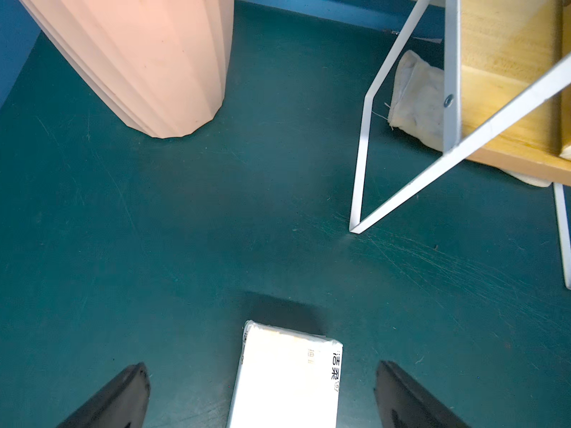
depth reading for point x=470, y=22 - 18.3 cm
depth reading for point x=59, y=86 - 28.5 cm
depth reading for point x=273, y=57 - 35.4 cm
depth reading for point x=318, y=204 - 30.1 cm
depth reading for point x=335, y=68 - 36.7 cm
